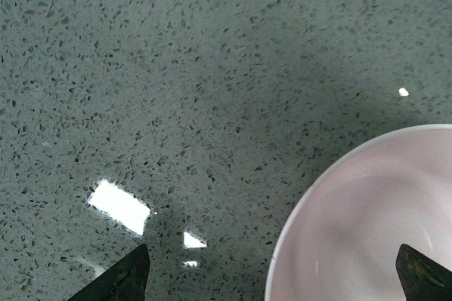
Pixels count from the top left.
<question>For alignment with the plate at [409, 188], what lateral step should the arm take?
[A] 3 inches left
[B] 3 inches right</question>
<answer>B</answer>
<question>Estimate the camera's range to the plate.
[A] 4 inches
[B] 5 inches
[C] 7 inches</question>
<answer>B</answer>
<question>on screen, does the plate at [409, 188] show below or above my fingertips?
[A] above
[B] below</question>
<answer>A</answer>
